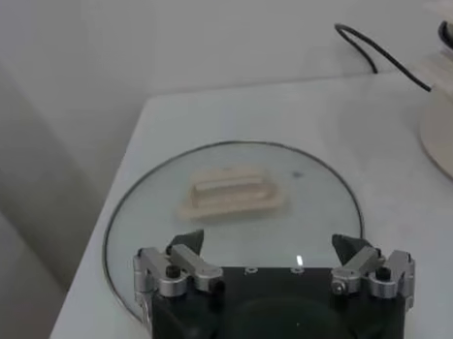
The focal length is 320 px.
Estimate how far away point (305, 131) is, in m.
0.490
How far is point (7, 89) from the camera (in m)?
0.562
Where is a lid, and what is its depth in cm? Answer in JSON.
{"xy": [276, 236], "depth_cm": 33.2}
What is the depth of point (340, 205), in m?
0.361
